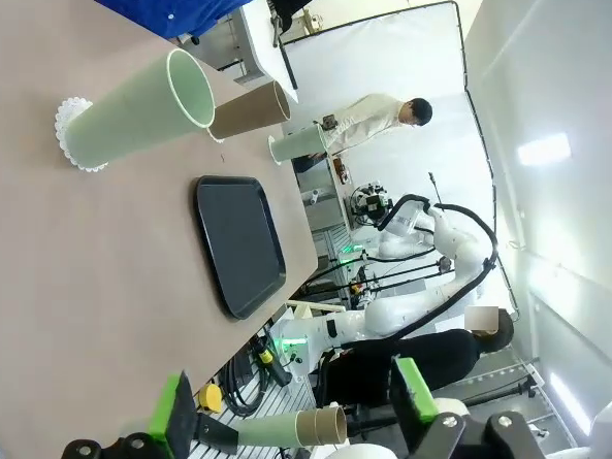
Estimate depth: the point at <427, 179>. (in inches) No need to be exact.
Maybe 131 in.

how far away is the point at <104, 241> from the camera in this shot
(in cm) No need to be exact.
It's roughly 38 cm from the lens.

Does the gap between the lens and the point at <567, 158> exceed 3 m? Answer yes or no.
no

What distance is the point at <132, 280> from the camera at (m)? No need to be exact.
Roughly 0.41 m.

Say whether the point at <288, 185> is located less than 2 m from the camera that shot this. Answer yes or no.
yes

